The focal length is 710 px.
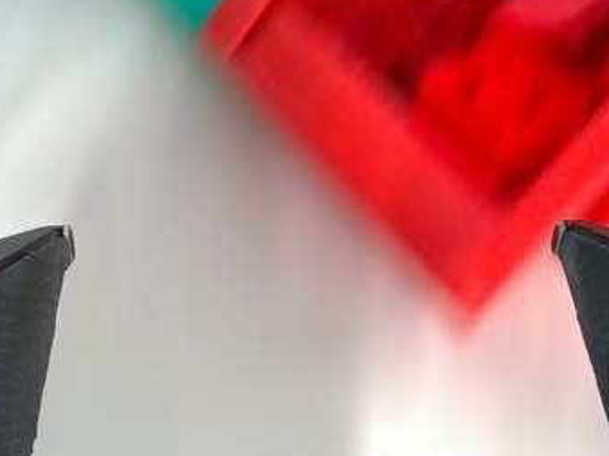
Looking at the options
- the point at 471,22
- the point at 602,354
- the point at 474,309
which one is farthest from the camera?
the point at 471,22

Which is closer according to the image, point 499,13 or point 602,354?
point 602,354

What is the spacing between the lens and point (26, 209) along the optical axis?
20.5 centimetres

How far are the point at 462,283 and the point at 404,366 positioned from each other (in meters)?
0.030

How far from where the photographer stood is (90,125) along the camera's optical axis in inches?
8.93

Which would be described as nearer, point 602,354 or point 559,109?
point 602,354

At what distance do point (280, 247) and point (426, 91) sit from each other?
0.202ft

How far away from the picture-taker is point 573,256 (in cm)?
10.1

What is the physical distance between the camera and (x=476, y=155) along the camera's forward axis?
0.646ft

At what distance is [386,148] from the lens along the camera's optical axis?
0.190 m

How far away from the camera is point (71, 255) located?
0.112 meters

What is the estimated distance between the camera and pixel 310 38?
0.202 meters

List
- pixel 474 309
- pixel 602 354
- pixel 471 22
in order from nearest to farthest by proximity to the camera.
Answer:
pixel 602 354
pixel 474 309
pixel 471 22

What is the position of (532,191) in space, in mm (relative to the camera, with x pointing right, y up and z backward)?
(49, 8, -156)

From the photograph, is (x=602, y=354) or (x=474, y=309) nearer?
(x=602, y=354)

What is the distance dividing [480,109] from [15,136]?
0.143 meters

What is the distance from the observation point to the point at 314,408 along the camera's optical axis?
0.584ft

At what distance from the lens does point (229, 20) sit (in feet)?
0.686

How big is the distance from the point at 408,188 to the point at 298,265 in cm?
3.9

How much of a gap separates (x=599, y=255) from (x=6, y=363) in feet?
0.243

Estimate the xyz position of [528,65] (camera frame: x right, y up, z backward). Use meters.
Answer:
(0.067, 0.049, -0.214)

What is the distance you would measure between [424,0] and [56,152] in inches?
5.24

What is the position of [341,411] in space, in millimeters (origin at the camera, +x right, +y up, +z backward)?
(9, -45, -178)
